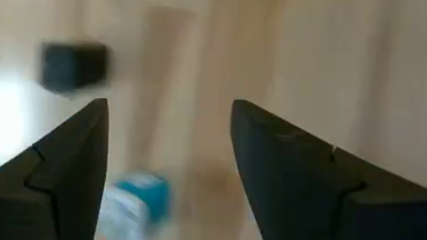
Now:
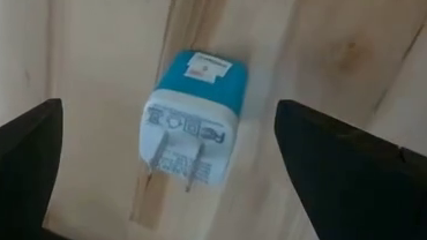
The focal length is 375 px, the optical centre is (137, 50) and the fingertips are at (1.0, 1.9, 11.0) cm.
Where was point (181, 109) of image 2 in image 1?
[121, 200]
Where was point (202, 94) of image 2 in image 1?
[138, 194]
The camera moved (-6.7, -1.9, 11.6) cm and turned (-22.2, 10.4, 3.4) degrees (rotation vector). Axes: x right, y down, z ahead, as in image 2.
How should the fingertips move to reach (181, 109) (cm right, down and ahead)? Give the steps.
Same point in image 1: (121, 200)
Lens distortion: small
With the camera's turn undone = (121, 200) rotated by (22.2, -10.4, -3.4) degrees = (59, 51)
Parallax in x = 59 - 181 = -122 px
Pixels from centre = 59 - 137 = -78 px
Depth = (focal length × move right - pixels from centre × move ahead) / parallax = (375 × (-6.7) - (-78) × 11.6) / (-122) = (-2512.5 - (-904.8)) / (-122) = -1607.7 / (-122) = 13.2 cm
Right of the camera = (x - centre x) × depth / focal length = (181 - 137) × 13.2 / 375 = 1.5 cm
Down from the camera = (y - centre y) × depth / focal length = (109 - 50) × 13.2 / 375 = 2.1 cm
From the fingertips = (right, down, depth) - fingertips = (1.5, 2.1, 13.2) - (1.0, 1.9, 11.0) = (0.5, 0.2, 2.2) cm
Between the fingers? no
